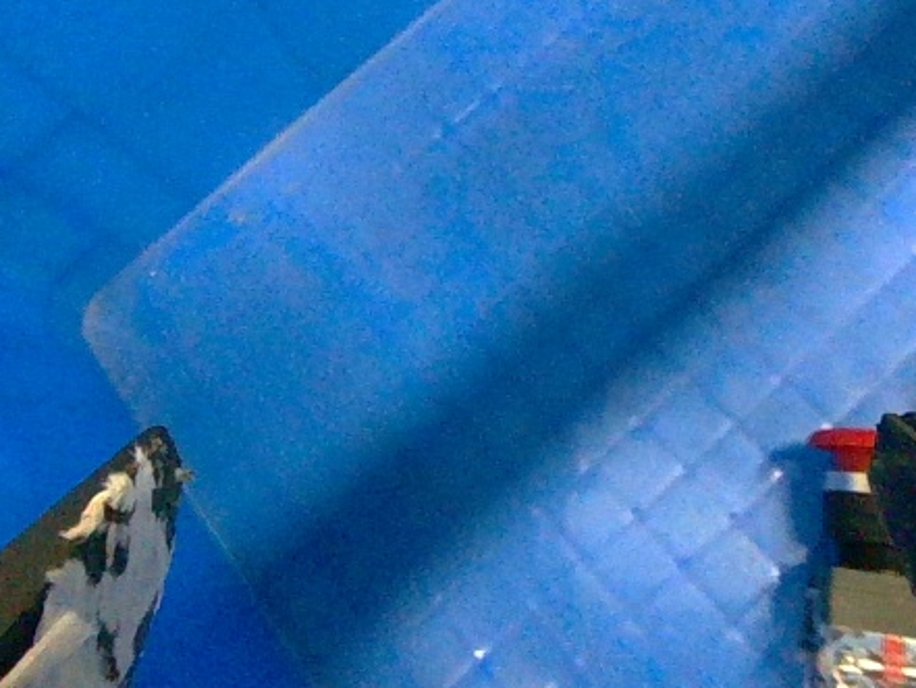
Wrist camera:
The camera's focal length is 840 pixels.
Does the red cap near 848,445 appear on the left or right relative to the tool tip? Answer: right
What is the forward (approach-axis) distance from the jaw tips to the red cap near 848,445? Answer: roughly 107mm
